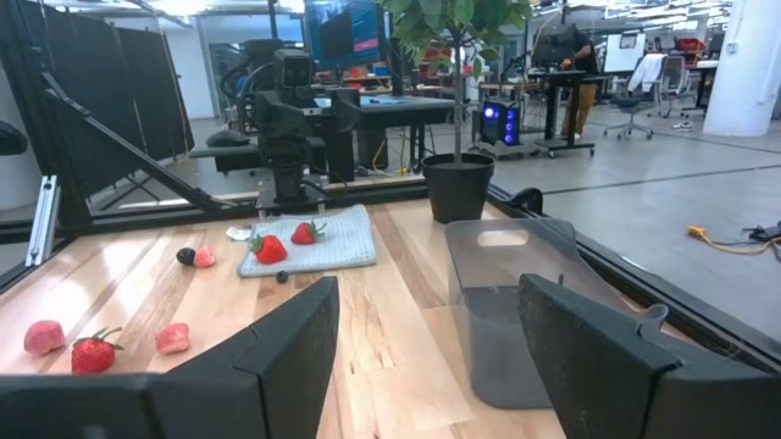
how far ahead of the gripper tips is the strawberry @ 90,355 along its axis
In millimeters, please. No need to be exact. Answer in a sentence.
The strawberry @ 90,355 lies ahead of the gripper tips, along the gripper axis, by 184 millimetres.
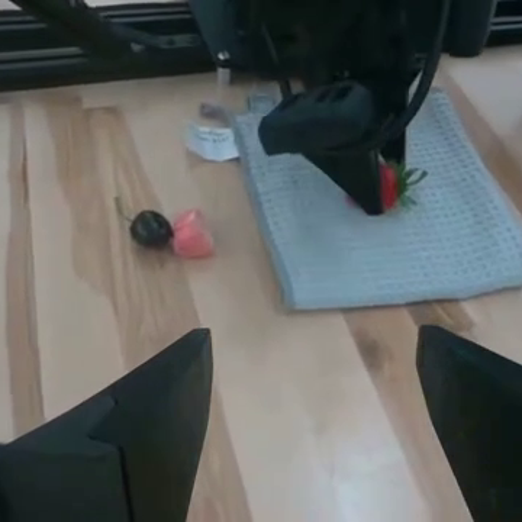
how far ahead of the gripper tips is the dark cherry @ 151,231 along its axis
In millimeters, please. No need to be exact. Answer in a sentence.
The dark cherry @ 151,231 lies ahead of the gripper tips, along the gripper axis, by 187 millimetres.
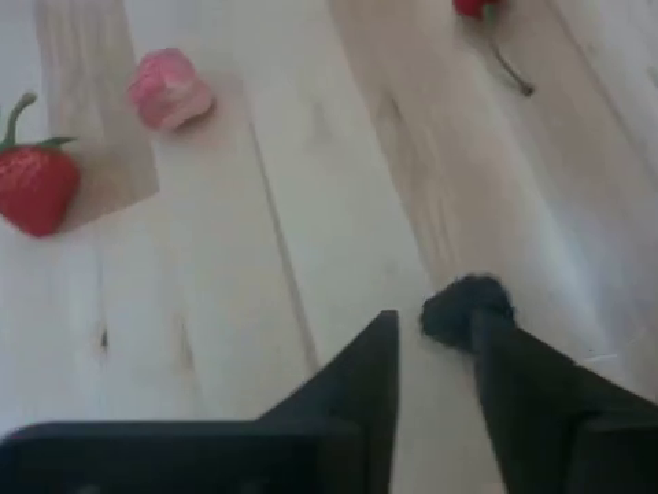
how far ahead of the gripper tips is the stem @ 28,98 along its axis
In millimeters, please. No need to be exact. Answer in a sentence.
The stem @ 28,98 lies ahead of the gripper tips, along the gripper axis, by 116 millimetres.
